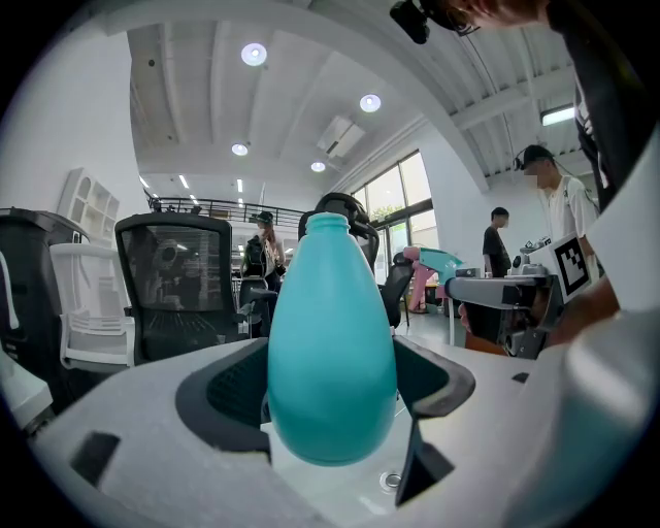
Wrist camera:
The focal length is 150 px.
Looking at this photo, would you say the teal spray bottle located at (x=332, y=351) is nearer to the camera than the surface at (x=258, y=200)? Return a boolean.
True
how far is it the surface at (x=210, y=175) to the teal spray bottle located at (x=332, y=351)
629.7 centimeters
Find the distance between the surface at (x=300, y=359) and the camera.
7.6 centimeters
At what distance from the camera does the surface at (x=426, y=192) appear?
352.3 centimeters
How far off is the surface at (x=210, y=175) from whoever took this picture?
401.0 centimeters
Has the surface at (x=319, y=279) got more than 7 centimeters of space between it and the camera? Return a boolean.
True
